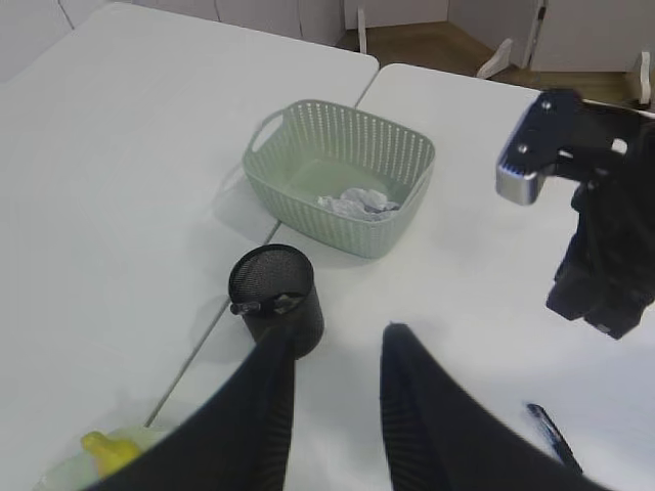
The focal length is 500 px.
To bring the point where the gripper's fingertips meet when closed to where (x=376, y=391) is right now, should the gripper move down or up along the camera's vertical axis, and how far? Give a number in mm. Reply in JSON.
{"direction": "down", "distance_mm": 134}

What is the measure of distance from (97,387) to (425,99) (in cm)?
58.2

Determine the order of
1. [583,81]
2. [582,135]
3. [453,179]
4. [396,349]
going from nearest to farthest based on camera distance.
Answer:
[396,349]
[582,135]
[453,179]
[583,81]

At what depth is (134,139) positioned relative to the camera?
776 millimetres

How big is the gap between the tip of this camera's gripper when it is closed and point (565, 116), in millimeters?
272

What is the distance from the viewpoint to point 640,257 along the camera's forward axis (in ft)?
0.980

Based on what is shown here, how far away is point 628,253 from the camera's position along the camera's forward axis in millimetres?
302

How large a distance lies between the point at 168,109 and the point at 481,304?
566 millimetres

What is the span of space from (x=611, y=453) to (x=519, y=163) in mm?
313

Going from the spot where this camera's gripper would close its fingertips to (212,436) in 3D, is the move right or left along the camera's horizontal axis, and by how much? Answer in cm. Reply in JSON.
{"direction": "left", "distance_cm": 1.9}

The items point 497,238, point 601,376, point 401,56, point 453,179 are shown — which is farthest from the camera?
point 401,56

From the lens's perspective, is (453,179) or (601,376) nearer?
(601,376)

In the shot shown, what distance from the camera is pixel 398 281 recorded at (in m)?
0.585

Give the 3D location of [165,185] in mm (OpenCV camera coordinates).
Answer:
(-230, -60, 713)

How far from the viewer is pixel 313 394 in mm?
517

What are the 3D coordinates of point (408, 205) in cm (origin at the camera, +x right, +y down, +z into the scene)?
(8.7, -2.5, 54.5)

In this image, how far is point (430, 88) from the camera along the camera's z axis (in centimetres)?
78.2

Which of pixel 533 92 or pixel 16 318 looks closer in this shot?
pixel 16 318

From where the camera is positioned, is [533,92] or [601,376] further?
[533,92]

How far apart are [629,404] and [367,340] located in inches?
10.06

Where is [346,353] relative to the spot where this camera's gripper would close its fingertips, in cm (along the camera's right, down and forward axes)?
(1.7, 10.3, 41.9)

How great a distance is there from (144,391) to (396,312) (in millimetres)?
283

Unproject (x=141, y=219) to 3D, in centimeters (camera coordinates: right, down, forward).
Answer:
(-25.1, -1.2, 68.0)

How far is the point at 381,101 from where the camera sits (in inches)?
30.45

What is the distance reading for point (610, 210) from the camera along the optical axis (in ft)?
1.007

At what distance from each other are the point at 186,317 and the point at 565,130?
44.2cm

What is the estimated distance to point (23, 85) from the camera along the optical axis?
887 millimetres
